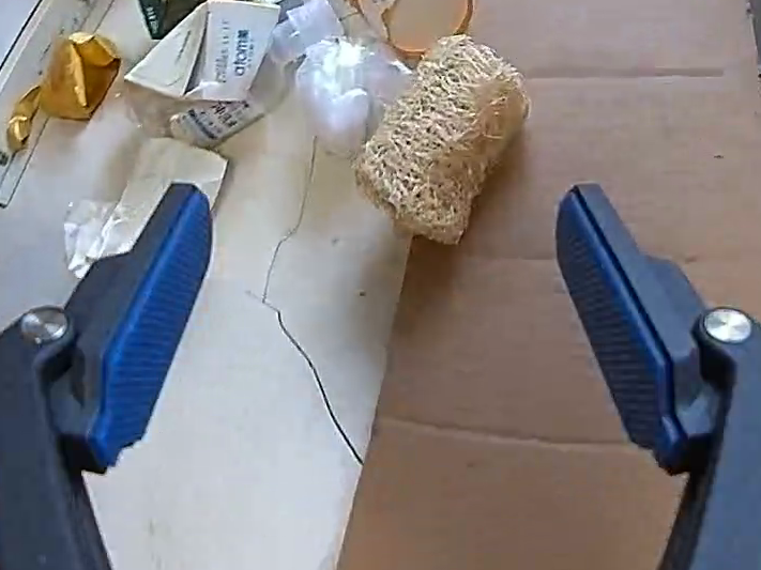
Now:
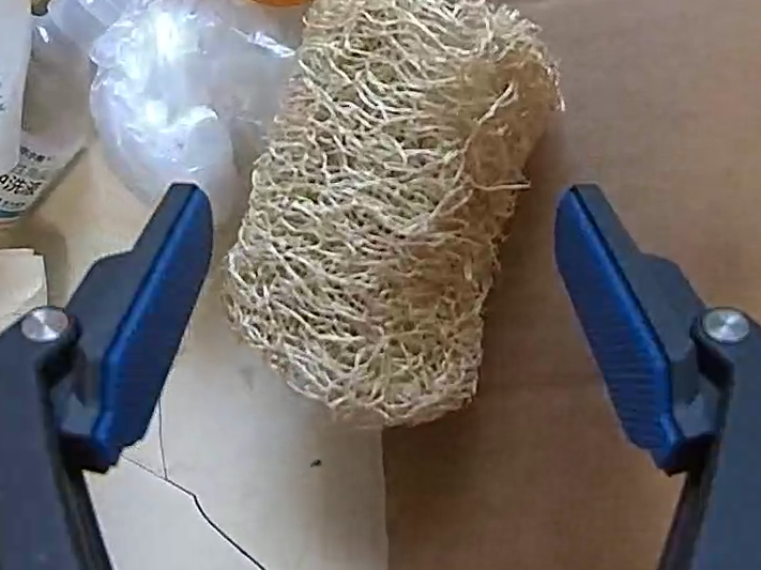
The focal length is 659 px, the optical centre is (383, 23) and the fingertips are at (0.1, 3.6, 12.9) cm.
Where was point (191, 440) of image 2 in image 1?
[288, 274]
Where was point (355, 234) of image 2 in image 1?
[427, 136]
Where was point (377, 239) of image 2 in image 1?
[436, 140]
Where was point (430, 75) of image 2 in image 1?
[473, 82]
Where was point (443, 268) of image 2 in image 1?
[460, 164]
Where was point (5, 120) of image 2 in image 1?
[249, 73]
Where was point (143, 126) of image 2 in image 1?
[328, 91]
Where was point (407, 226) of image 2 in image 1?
[449, 137]
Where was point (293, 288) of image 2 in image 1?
[395, 154]
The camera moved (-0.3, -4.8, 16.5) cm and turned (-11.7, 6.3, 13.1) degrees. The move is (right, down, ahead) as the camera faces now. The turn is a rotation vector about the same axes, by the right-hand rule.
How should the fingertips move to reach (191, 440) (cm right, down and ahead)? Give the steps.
Same point in image 1: (288, 274)
Lens distortion: too large to triangulate
Depth by eye ~ 15.8 cm
Right of the camera ~ -5.6 cm
Down from the camera ~ 12.2 cm
From the fingertips = (right, down, depth) - fingertips = (-5.6, 12.2, 15.8) - (0.1, 3.6, 12.9) = (-5.7, 8.6, 2.9) cm
Would closing now pinch that exact spot? no
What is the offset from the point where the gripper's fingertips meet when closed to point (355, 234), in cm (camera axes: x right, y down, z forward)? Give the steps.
Same point in image 1: (427, 136)
Lens distortion: small
Without the rotation = (427, 136) rotated by (11.7, -6.3, -13.1) degrees = (364, -3)
Disparity in y = -3 - 234 = -237 px
Pixels from centre = -3 - 23 = -26 px
Depth = (focal length * move down - pixels from centre * move ahead) / disparity = (659 * (-4.8) - (-26) * 16.5) / (-237) = (-3163.2 - (-429)) / (-237) = -2734.2 / (-237) = 11.5 cm
Right of the camera = (x - centre x) * depth / focal length = (355 - 383) * 11.5 / 659 = -0.5 cm
Down from the camera = (y - centre y) * depth / focal length = (234 - 23) * 11.5 / 659 = 3.7 cm
From the fingertips = (right, down, depth) - fingertips = (-0.5, 3.7, 11.5) - (0.1, 3.6, 12.9) = (-0.6, 0.1, -1.4) cm
Would closing now pinch that exact spot? yes
